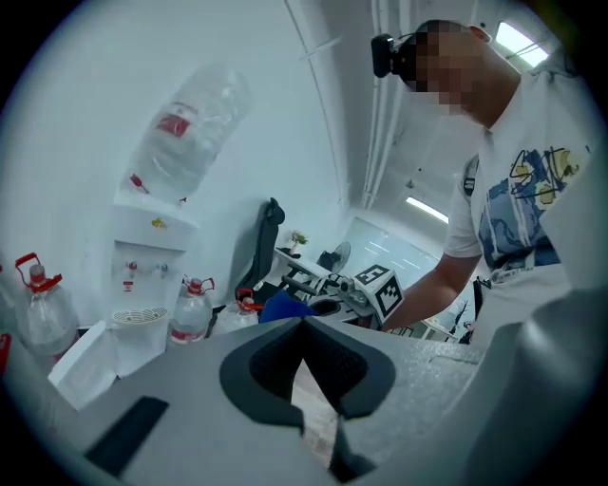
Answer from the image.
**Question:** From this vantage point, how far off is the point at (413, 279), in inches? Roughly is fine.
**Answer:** 129 in

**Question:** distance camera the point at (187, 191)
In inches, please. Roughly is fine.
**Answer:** 18 in

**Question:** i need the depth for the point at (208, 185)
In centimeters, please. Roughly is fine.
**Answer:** 66 cm

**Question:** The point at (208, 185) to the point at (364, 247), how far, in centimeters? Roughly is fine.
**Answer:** 390 cm

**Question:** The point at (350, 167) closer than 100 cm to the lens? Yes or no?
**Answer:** no

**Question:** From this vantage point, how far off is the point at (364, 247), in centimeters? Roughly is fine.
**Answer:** 385 cm

